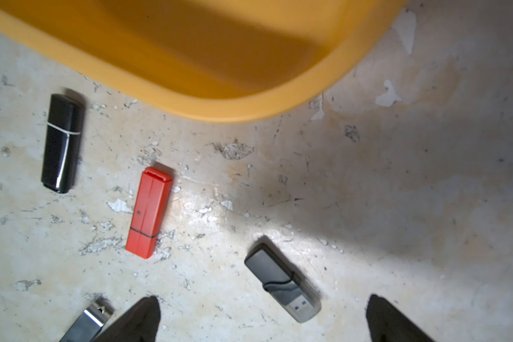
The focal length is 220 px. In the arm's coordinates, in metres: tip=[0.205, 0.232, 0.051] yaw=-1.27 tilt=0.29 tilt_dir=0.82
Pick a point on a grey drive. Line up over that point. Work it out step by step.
Grey drive: pixel (283, 282)
Spot straight below the gripper: (263, 263)
Gap right in the picture ≈ 0.012 m
Gap up in the picture ≈ -0.011 m
Picture right, in the arm's axes = (cos(yaw), sin(yaw)) = (cos(-1.27), sin(-1.27)) = (0.296, -0.955)
Picture up, in the arm's axes = (-sin(yaw), cos(yaw)) = (0.955, 0.296)
Move = gap right × picture right + gap up × picture up = 0.012 × (0.296, -0.955) + (-0.011) × (0.955, 0.296) = (-0.007, -0.015) m
New position = tip + move = (0.205, 0.232) + (-0.007, -0.015) = (0.198, 0.217) m
Length of the move = √((-0.007)² + (-0.015)²) = 0.017 m
Lined up already (within 0.02 m)? 0.017 < 0.02, so yes
